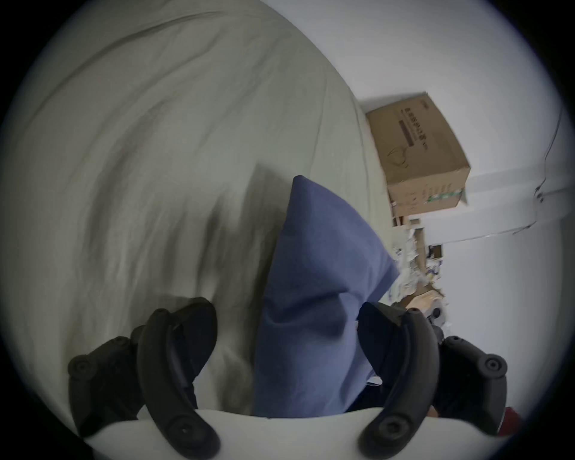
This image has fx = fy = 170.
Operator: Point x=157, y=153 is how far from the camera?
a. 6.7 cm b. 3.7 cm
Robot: a.
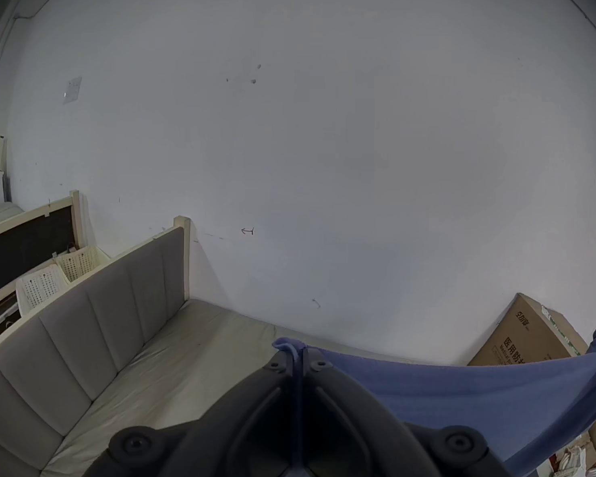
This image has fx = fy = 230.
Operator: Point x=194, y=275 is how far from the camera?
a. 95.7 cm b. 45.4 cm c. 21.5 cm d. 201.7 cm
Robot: a.
